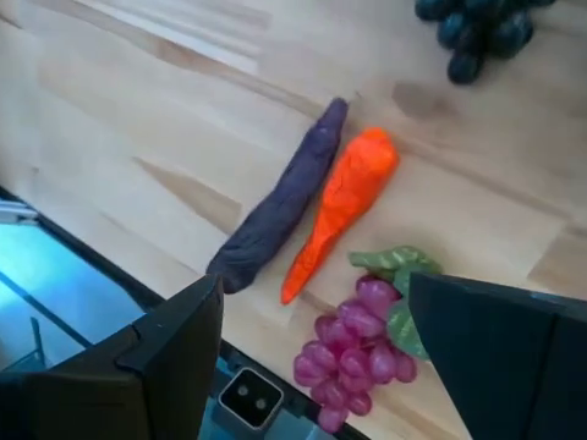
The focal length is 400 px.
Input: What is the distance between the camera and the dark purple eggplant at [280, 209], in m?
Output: Depth: 0.262 meters.
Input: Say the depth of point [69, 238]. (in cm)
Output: 42.7 centimeters from the camera.
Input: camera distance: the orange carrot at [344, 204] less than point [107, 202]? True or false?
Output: true
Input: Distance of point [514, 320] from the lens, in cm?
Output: Approximately 7.1 centimeters.
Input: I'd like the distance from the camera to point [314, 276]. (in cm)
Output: I'd say 29.9 centimeters.
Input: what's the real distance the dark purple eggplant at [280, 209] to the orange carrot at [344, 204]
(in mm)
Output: Estimated: 44 millimeters.
